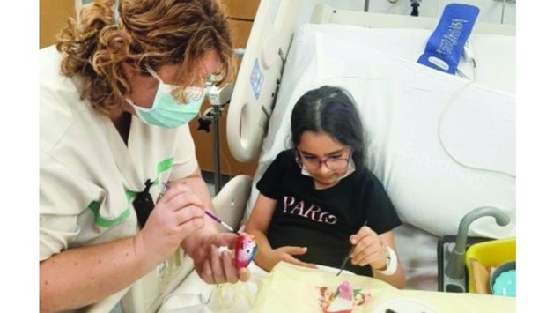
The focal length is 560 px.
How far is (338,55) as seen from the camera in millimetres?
1766

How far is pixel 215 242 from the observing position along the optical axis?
4.11 feet

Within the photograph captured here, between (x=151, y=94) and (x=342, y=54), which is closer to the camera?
(x=151, y=94)

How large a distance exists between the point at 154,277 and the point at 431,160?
0.80 m

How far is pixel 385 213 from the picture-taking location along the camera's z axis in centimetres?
145

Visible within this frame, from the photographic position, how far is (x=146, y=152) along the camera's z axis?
1.19 m

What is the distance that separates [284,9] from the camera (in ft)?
6.15

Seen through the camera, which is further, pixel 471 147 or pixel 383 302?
pixel 471 147

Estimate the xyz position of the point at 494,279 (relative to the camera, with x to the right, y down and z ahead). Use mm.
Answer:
(481, 266, 1218)

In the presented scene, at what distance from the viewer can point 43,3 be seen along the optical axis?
2.38 metres

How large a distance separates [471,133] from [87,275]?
3.54 ft

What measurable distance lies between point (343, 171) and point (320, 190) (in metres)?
0.08

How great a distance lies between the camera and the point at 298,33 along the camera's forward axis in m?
1.97

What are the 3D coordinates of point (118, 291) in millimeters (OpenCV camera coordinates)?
(-289, 252, 1049)

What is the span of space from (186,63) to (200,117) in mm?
814

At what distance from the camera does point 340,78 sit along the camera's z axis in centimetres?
167

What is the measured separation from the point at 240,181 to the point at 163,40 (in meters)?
0.75

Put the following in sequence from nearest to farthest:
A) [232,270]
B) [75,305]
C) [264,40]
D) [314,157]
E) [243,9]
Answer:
[75,305]
[232,270]
[314,157]
[264,40]
[243,9]

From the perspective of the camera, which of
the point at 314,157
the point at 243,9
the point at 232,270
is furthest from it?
the point at 243,9

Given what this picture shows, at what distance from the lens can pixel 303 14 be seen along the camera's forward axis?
2416 millimetres

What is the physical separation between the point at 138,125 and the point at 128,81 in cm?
15

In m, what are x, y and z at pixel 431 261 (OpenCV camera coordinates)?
(0.42, 0.28, 1.49)
